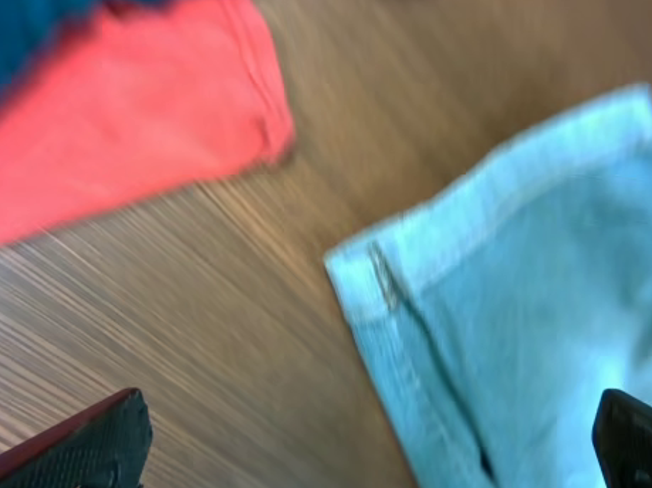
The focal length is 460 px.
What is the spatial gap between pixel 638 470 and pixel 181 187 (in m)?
0.20

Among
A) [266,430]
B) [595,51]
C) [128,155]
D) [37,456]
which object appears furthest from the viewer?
[595,51]

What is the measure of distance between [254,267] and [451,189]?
12.0cm

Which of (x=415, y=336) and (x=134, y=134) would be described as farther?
(x=415, y=336)

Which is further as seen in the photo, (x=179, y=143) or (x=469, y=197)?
(x=469, y=197)

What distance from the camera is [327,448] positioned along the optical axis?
0.810 feet

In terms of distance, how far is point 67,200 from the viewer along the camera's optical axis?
0.652ft

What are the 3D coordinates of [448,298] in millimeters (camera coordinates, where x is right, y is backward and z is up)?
(64, -237, -29)

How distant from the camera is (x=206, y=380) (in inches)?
8.87

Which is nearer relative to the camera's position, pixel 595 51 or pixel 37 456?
pixel 37 456

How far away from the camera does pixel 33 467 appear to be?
0.226 ft

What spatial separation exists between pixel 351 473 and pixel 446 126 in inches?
7.95

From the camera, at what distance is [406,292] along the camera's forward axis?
0.23m

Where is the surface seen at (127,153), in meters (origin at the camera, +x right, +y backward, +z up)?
(-0.084, -0.206, 0.038)

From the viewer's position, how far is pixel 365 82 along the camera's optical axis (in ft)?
0.80

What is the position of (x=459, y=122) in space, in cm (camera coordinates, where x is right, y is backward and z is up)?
(7.8, -26.3, 7.1)

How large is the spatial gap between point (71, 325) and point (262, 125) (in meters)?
0.12

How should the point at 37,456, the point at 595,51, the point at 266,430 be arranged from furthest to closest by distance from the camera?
the point at 595,51
the point at 266,430
the point at 37,456

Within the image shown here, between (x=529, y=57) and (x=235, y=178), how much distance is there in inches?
7.77

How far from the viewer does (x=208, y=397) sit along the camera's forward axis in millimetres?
226

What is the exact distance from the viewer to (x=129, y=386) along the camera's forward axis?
8.46 inches

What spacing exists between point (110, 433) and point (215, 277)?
5.52 inches

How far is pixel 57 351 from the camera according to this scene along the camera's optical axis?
0.20 m
